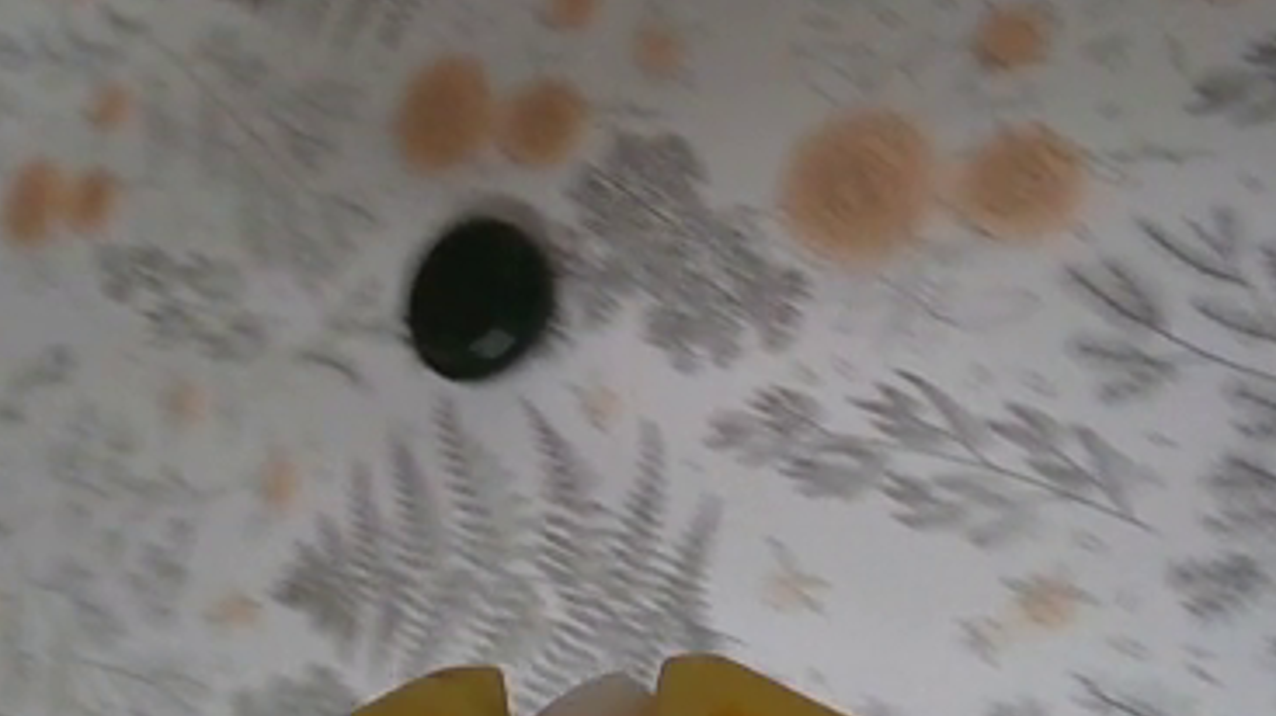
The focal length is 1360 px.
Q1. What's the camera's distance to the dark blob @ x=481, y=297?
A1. Close to 39.1cm.

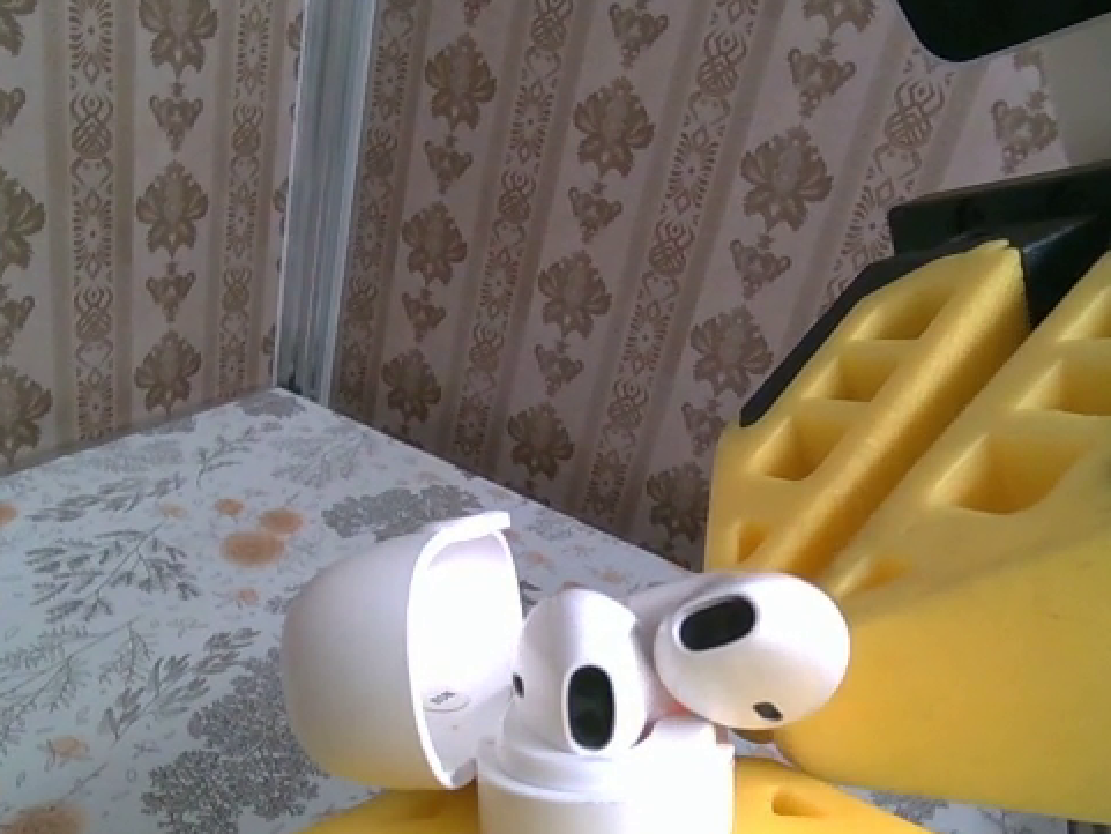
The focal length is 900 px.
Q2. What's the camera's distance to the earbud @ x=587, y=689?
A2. Close to 6.8cm.

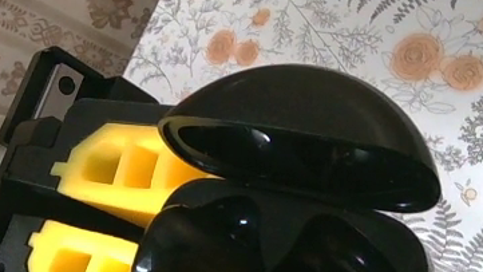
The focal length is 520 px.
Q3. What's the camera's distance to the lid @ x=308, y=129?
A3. Close to 7.6cm.

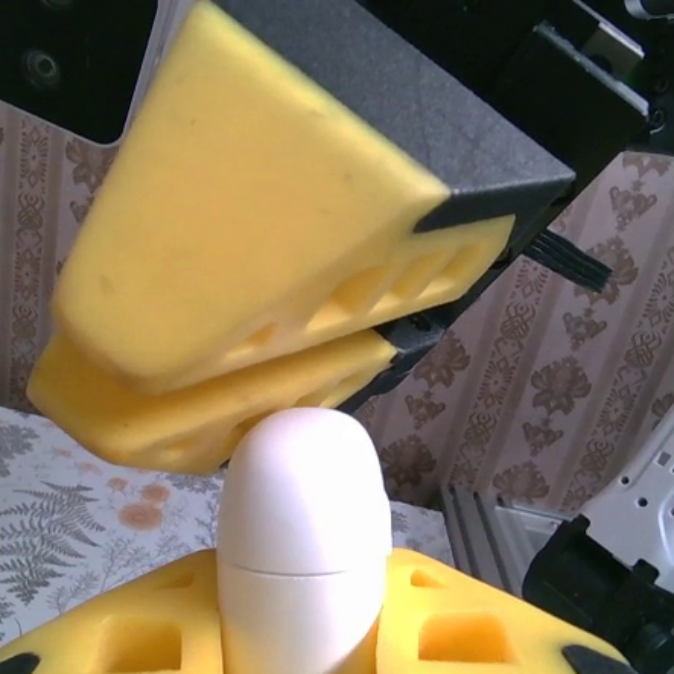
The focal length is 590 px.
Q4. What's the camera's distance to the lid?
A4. Close to 6.6cm.

